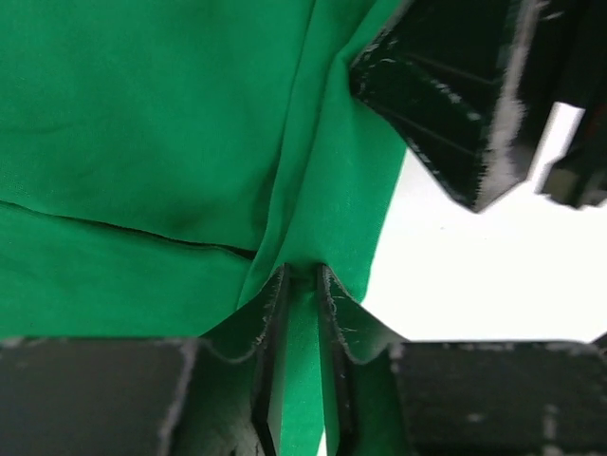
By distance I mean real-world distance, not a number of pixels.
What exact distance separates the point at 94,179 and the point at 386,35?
0.115 metres

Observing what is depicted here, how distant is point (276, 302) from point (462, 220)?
0.135m

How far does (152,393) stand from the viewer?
0.104ft

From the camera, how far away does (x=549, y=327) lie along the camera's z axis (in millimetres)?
242

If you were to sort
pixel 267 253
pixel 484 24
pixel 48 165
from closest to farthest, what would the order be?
pixel 484 24, pixel 48 165, pixel 267 253

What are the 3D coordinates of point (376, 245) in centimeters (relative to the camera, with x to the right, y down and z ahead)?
(3.3, 0.7, 17.9)

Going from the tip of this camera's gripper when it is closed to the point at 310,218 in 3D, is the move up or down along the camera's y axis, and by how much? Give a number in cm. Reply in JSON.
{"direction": "up", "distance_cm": 2.3}

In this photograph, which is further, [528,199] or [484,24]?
[528,199]

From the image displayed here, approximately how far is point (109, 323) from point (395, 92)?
144mm

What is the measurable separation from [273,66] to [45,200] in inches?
3.86

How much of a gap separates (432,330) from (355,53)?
153 mm

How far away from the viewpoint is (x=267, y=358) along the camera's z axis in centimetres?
7.1

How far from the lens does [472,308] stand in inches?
8.58

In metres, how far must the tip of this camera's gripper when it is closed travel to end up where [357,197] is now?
0.043

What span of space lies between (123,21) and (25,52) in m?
0.033

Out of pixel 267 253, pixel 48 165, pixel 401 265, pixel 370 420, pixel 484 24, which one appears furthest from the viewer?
pixel 401 265

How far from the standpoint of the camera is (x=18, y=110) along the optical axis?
0.402 feet

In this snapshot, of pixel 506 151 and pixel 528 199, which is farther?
pixel 528 199

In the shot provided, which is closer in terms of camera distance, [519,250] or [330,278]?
[330,278]

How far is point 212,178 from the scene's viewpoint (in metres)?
0.147

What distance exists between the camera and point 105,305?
0.148m

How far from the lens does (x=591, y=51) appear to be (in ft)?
0.275

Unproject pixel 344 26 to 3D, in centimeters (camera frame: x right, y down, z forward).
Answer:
(1.5, -8.3, 15.0)

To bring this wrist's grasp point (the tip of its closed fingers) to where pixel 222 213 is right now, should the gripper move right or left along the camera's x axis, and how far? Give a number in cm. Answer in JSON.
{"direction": "left", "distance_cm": 3.3}

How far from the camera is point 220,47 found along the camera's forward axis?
0.138 meters

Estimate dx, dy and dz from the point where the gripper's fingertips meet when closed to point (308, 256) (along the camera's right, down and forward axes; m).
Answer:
(0.003, -0.007, 0.004)

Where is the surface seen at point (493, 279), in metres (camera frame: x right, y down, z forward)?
(0.110, 0.029, 0.217)
